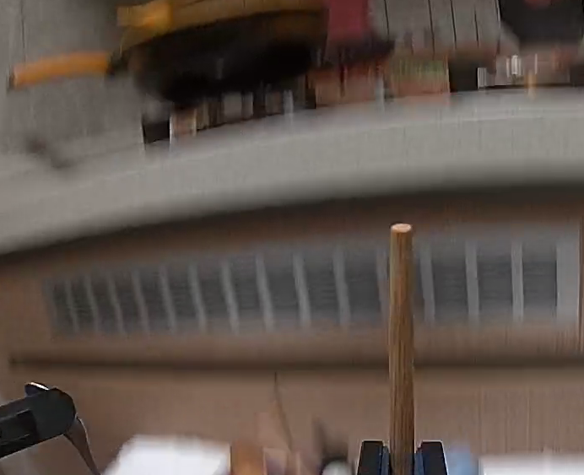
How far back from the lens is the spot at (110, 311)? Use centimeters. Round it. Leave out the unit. 56
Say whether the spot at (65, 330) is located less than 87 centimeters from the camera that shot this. yes
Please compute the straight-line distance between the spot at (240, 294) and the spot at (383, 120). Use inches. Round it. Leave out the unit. 8
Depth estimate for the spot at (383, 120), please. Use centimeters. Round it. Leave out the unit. 38
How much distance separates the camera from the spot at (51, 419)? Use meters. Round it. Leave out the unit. 0.19
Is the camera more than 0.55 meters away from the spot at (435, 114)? no
